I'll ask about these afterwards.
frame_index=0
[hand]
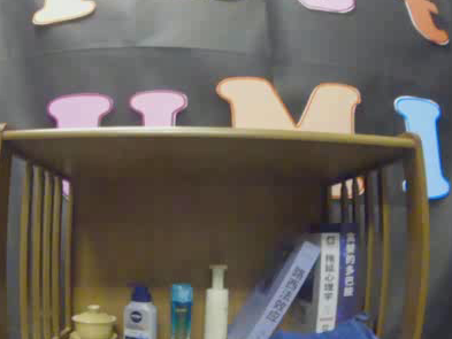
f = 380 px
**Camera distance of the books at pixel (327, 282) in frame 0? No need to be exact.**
588 mm.

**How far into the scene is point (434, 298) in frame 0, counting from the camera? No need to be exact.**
831 mm.

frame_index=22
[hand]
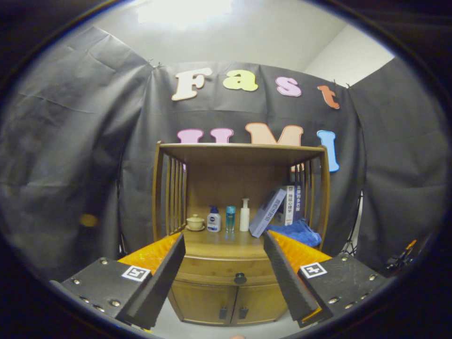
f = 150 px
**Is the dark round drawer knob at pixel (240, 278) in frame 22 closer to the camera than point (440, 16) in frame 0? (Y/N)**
Y.

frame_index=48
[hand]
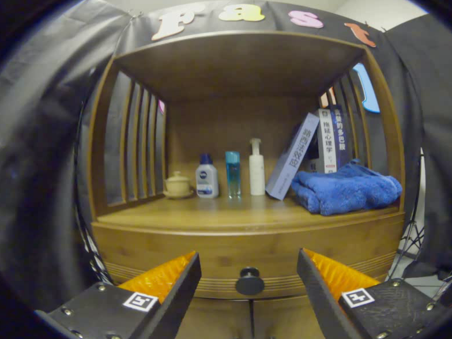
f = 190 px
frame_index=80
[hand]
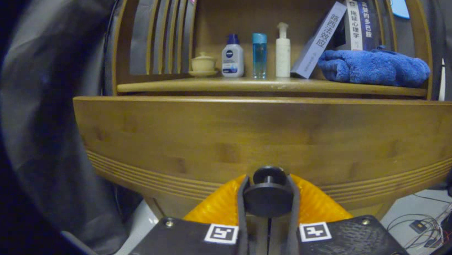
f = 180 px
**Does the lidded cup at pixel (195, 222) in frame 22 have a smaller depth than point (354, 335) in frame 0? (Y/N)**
N.

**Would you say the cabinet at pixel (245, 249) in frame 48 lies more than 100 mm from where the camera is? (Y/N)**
Y.

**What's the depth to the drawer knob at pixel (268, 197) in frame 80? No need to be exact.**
114 mm.

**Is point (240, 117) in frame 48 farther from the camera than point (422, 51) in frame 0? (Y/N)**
N.

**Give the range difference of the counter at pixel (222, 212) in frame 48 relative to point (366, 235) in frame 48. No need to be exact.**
128 mm.

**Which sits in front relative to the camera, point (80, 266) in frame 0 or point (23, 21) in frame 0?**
Point (80, 266) in frame 0.

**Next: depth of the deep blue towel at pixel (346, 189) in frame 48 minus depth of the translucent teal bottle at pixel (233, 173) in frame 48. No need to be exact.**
-287 mm.

